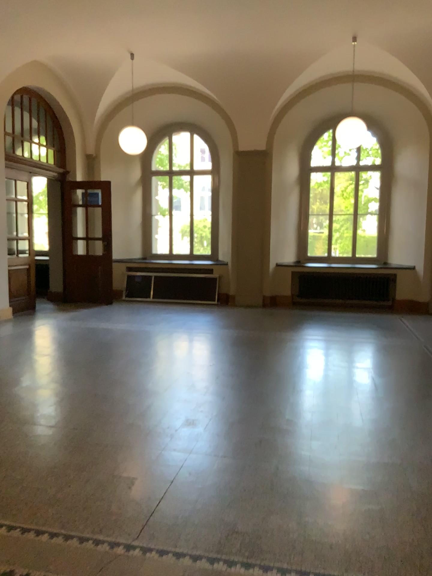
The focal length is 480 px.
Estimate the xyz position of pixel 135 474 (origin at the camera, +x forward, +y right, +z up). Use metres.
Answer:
(2.99, -0.50, -1.20)

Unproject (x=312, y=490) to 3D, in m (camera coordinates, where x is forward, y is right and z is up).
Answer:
(2.83, 0.57, -1.22)

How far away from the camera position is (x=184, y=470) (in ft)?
10.0

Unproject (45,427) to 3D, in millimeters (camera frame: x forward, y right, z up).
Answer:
(3697, -1302, -1116)

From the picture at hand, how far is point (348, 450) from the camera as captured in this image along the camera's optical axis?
3.39m

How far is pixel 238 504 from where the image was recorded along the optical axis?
267 cm

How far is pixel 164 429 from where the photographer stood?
3.70m

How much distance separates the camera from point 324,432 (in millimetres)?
3688

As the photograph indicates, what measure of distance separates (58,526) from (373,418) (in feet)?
8.48

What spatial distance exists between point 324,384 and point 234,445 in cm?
172

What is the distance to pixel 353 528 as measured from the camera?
247cm

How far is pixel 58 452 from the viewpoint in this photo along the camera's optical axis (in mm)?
3289

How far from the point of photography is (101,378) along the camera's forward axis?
4.99 metres

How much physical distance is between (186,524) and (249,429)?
51.7 inches

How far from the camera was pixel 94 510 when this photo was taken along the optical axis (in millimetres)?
2596
